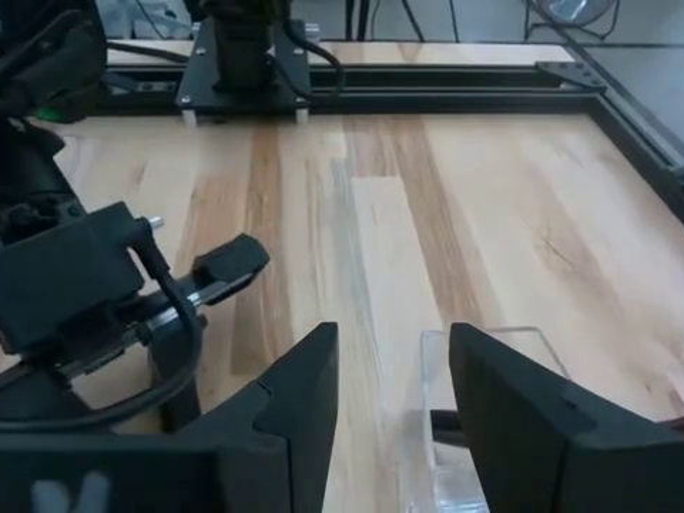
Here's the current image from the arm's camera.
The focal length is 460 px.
point (x=344, y=195) distance to camera (centimeters): 37.5
estimated depth of point (x=277, y=408) (centimeters): 6.5
viewer distance to point (x=560, y=77) (centimeters): 49.5
